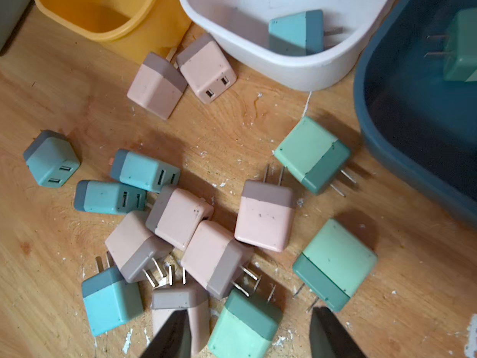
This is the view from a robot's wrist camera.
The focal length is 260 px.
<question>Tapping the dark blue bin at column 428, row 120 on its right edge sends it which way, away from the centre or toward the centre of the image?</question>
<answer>toward the centre</answer>
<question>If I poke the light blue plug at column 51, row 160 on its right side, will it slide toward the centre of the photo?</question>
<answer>no</answer>
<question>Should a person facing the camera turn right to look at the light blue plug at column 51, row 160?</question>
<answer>yes</answer>
